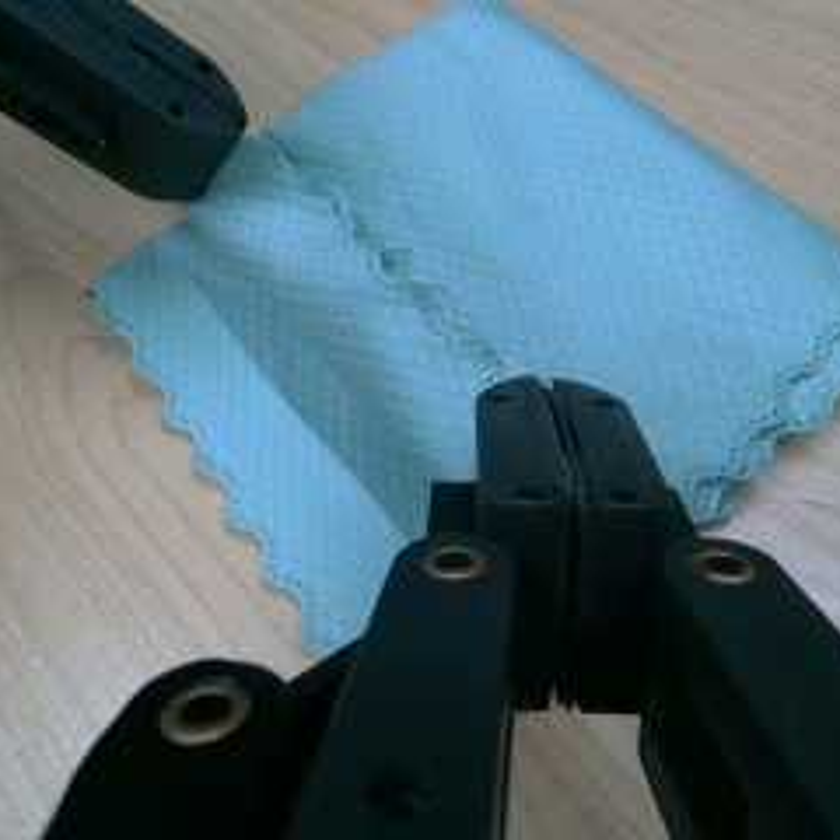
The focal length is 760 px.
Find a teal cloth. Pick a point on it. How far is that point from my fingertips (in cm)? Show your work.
Where the fingertips would meet: pixel (541, 464), depth ≈ 11.2 cm
Teal cloth: pixel (474, 229), depth ≈ 14.9 cm
Forward = object depth − fingertip depth = 14.9 − 11.2 = 3.7 cm
Right of the fingertips ≈ -1.0 cm
Down from the fingertips ≈ -4.4 cm
Distance = √(forward² + right² + down²) = √(3.7² + (-1.0)² + (-4.4)²) = 5.8 cm
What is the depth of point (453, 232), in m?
0.150
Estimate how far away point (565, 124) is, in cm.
15.9
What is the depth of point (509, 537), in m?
0.076
